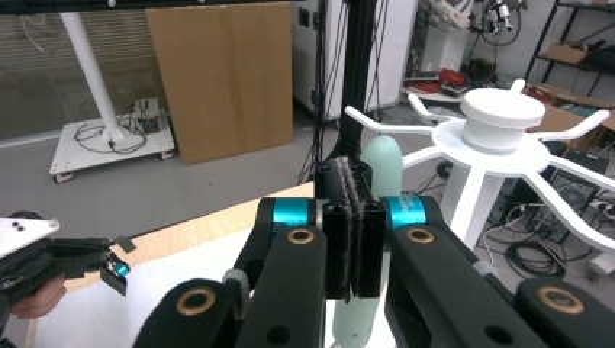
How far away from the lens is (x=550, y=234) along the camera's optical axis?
1.46 meters

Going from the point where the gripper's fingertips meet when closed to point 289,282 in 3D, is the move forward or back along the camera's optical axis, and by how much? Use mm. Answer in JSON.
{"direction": "back", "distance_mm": 56}

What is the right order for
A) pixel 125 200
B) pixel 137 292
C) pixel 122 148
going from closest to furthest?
pixel 137 292
pixel 125 200
pixel 122 148

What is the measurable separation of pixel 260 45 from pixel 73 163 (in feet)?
4.25

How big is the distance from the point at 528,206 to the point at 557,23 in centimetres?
199.7

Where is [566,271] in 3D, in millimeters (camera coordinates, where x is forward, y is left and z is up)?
(1338, -1106, -423)

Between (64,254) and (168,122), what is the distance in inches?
80.39

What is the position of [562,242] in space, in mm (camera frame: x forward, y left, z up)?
(1462, -1188, -327)

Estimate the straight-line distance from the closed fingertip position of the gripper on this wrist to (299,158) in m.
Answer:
1.93

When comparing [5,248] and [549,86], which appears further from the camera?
[549,86]

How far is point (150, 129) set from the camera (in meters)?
2.10

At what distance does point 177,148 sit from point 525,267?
6.656 feet

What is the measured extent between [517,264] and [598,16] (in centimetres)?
218.9

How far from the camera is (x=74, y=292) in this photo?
20.82 inches

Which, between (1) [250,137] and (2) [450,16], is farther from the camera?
(2) [450,16]

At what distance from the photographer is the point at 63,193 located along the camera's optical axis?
1725mm

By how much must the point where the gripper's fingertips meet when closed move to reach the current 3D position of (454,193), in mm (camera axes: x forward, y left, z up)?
(13, -50, -2)

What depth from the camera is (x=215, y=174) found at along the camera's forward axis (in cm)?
187.7

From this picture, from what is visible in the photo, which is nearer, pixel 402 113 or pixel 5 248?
pixel 5 248

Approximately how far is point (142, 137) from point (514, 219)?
7.216ft

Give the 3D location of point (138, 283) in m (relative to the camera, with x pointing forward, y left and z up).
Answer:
(0.543, 0.293, -0.191)

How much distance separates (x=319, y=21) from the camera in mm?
1207

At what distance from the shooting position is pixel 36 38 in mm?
1930

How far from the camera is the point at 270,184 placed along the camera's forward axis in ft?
5.95

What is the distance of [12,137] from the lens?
212.3 cm

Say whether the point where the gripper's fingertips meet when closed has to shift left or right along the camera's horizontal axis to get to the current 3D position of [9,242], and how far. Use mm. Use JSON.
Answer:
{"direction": "left", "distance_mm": 285}

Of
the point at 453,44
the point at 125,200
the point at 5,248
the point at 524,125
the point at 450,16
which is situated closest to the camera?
the point at 524,125
